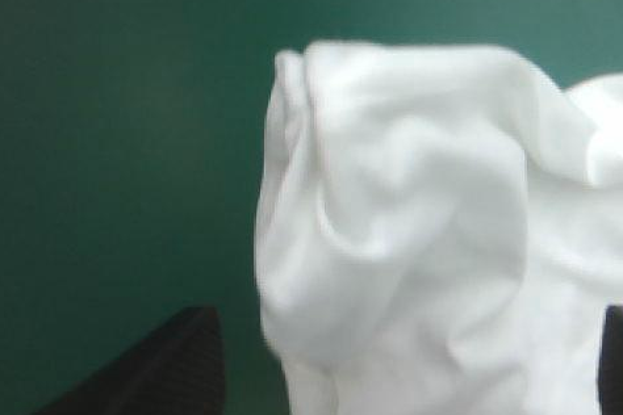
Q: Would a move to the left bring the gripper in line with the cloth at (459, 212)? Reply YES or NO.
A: NO
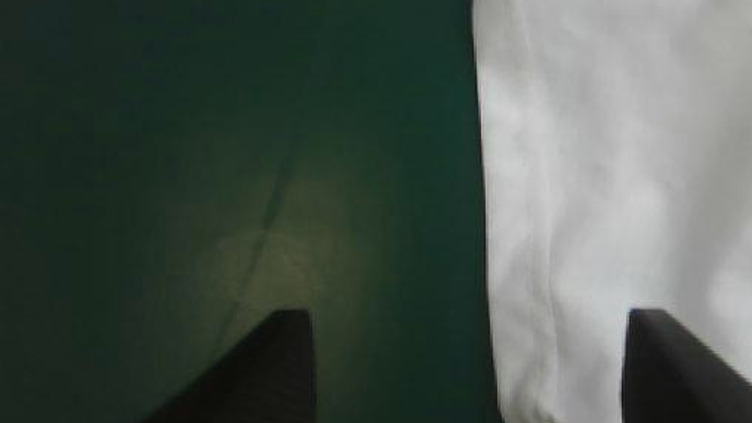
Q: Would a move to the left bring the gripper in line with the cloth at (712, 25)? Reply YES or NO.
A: NO
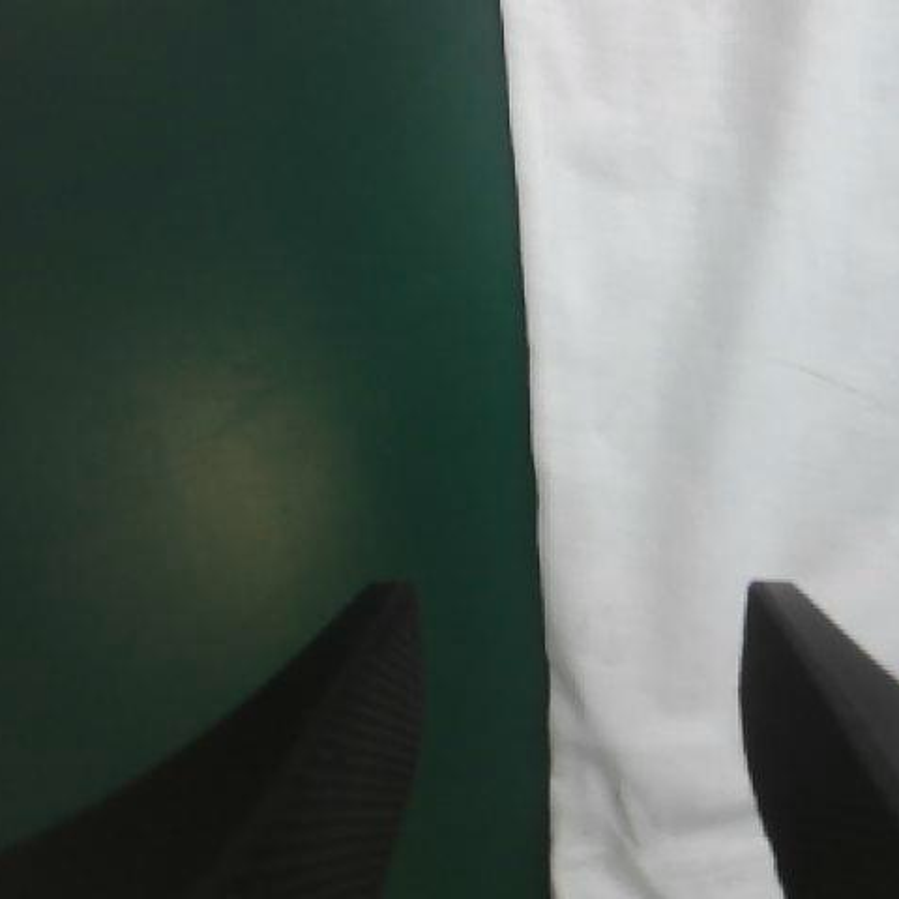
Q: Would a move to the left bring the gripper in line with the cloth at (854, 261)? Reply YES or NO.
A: NO
